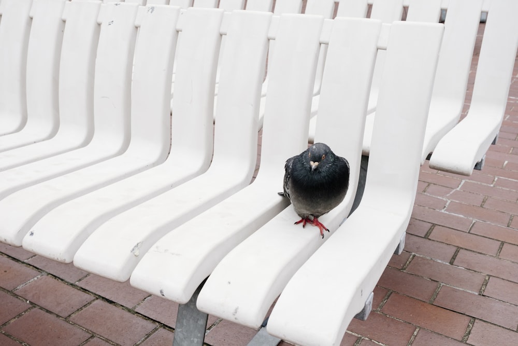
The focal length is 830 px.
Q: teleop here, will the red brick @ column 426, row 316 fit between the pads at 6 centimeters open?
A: No
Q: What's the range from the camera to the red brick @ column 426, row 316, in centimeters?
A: Around 206.6 centimeters
